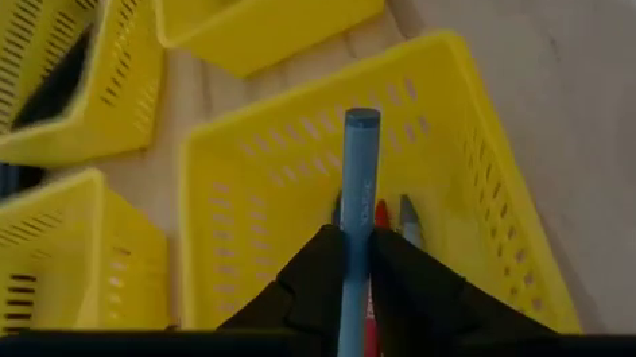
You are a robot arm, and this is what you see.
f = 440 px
[request] Tell me the distance from the camera to the point at x=66, y=58.
[reply] About 27.5 centimetres
[request] What's the distance to the crayon bin at x=503, y=220 from the camera position?
[reply] About 13.6 centimetres
[request] Please tell me the depth of the grey-blue crayon at x=359, y=204 as seen from the camera.
[reply] About 10.2 centimetres
[request] The point at x=175, y=166 is further than the point at x=298, y=27 by how much?
[reply] About 3.5 centimetres
